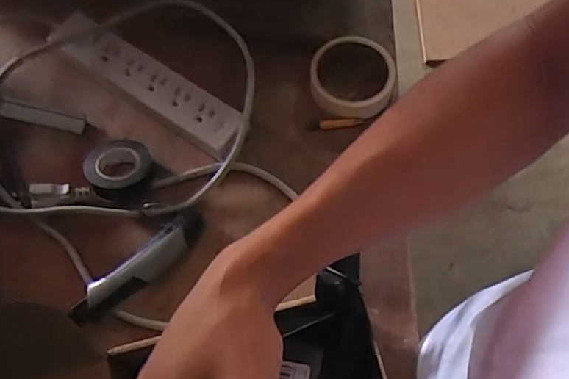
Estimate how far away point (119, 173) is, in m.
0.505
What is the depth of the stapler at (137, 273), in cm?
48.5
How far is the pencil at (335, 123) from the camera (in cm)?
54.8
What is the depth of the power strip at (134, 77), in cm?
54.3
